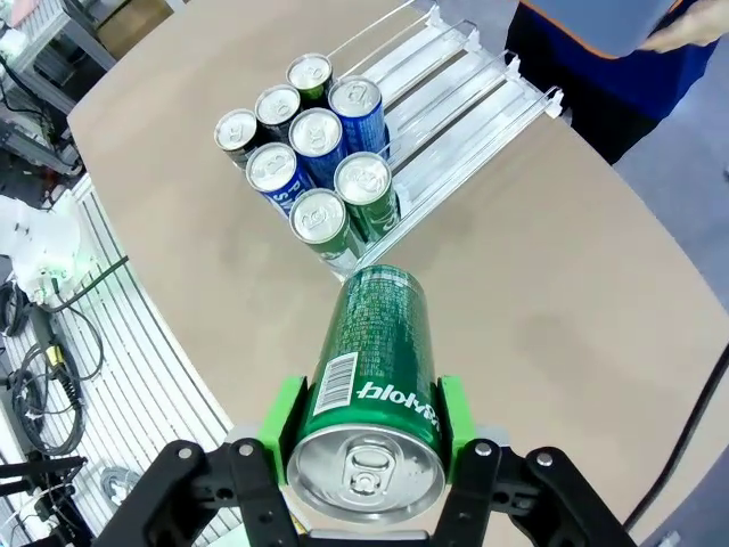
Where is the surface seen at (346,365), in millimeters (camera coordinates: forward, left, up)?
(128, 2, -25)

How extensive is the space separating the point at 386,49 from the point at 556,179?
321 millimetres

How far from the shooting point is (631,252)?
16.16 inches

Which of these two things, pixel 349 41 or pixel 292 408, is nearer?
pixel 292 408

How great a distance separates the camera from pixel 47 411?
654 mm

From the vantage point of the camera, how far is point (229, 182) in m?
0.60

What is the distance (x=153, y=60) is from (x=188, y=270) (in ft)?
1.60

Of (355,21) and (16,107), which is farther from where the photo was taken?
(16,107)

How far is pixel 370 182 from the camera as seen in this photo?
0.31 m

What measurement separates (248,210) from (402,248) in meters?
0.23

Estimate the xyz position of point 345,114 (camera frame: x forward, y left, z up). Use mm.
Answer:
(318, 6, 138)

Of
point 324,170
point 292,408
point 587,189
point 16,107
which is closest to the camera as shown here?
point 292,408

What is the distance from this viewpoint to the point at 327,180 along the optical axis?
37.4 centimetres

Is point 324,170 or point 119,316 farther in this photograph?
point 119,316

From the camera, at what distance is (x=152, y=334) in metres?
0.65

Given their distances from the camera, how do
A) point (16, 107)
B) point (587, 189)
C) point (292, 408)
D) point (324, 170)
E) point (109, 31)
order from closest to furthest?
point (292, 408)
point (324, 170)
point (587, 189)
point (16, 107)
point (109, 31)

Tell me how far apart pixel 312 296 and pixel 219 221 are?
0.20 meters

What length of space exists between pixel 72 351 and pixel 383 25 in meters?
0.82

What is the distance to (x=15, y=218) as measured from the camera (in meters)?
0.61

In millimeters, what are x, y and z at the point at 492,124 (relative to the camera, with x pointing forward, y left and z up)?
(489, -181, 207)

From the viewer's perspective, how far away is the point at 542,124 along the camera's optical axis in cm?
46.8

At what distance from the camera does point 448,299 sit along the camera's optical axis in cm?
47.3

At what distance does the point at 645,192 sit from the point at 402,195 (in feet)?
4.06
